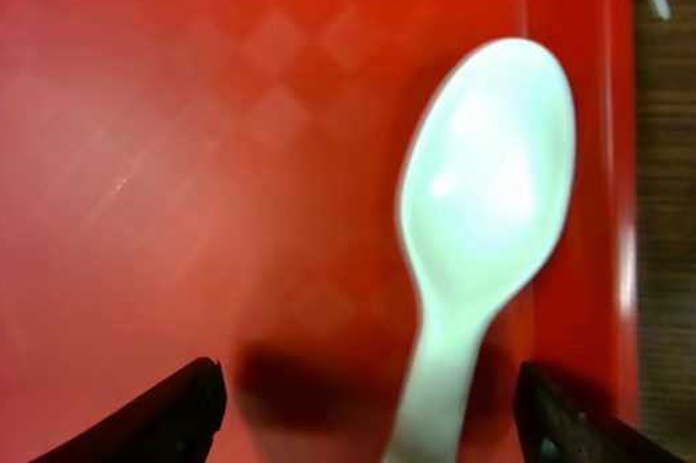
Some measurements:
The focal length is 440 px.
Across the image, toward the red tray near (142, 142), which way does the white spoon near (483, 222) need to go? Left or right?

left

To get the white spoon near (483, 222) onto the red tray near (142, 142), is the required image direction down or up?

up

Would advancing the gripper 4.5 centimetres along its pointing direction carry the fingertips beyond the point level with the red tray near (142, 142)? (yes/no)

yes

